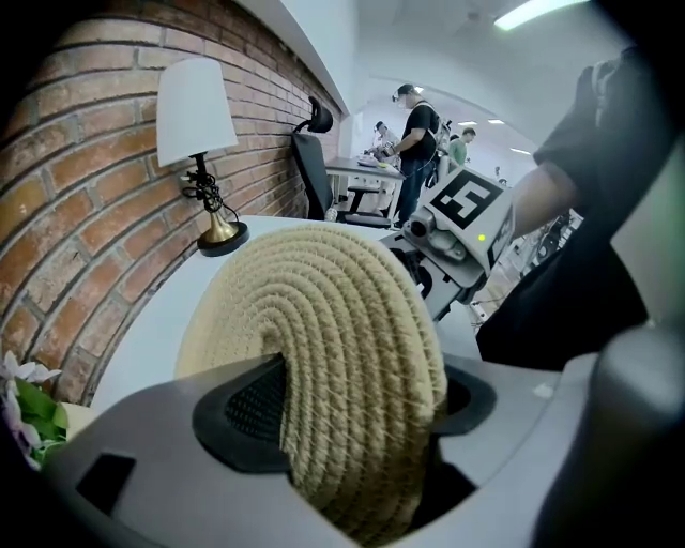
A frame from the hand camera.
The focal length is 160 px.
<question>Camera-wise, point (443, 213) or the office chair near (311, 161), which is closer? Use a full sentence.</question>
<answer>Of point (443, 213) and the office chair near (311, 161), nearest the camera position is point (443, 213).</answer>
